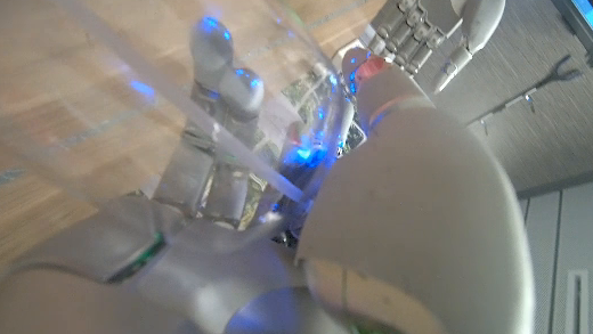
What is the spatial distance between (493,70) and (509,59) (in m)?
0.101

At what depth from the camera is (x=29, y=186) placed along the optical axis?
31.8cm

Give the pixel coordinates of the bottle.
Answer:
(112, 68)

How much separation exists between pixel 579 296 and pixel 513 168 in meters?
1.077

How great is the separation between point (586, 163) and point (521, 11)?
3.609 feet

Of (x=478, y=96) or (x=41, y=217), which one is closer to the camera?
(x=41, y=217)

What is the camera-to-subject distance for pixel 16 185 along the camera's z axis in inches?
11.90

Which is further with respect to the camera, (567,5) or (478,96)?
(478,96)

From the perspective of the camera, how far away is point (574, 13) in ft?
4.839

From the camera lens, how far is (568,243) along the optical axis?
1.478 metres

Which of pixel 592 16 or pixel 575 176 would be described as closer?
pixel 592 16

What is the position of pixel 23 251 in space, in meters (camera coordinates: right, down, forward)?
(-0.430, 0.124, 0.421)

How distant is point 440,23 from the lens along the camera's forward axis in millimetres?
485

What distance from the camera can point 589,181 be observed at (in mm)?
1758

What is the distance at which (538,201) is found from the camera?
1.933 metres

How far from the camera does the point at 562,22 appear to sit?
1.513 metres

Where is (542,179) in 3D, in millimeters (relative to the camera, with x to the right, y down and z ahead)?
(1961, 95, 1936)

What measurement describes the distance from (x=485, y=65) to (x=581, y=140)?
804 mm
